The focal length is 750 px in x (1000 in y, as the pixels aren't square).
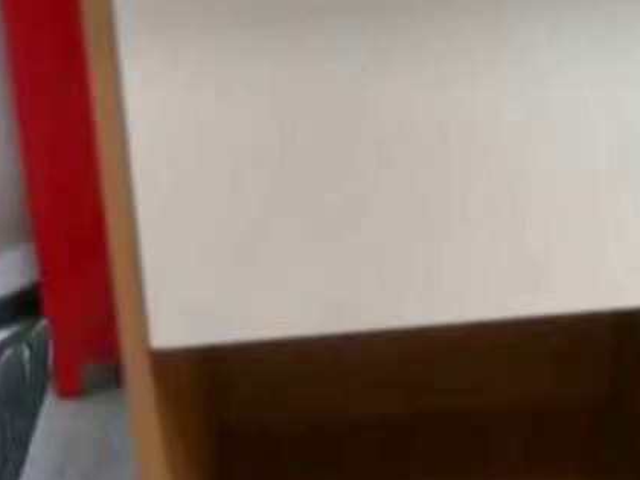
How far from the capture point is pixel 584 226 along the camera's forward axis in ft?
1.12

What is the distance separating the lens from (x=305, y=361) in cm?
69.0

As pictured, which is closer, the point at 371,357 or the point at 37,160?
the point at 371,357

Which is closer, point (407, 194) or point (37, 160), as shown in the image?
point (407, 194)

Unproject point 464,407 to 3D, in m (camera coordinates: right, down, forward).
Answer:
(0.137, 0.121, 0.707)

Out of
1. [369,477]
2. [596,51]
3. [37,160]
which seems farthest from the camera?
[37,160]

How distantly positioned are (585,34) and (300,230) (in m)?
0.13

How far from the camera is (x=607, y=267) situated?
0.35 m

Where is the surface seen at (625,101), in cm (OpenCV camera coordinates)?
(13.0, -4.4, 32.8)

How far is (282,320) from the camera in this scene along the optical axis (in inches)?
13.54

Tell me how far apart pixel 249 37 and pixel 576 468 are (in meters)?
0.45

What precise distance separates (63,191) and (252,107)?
1.956 feet

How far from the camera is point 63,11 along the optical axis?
799mm

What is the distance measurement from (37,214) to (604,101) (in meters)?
0.69

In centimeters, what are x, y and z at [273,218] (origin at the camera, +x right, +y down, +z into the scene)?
(-2.1, -0.6, 32.9)

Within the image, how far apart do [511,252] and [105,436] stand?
0.61m

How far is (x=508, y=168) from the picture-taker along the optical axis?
332 mm

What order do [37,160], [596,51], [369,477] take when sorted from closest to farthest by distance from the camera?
[596,51]
[369,477]
[37,160]

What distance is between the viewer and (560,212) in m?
0.34

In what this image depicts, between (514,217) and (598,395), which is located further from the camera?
(598,395)

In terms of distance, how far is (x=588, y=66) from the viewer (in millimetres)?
322

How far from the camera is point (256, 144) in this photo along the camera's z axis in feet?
1.05

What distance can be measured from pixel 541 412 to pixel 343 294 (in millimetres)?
415
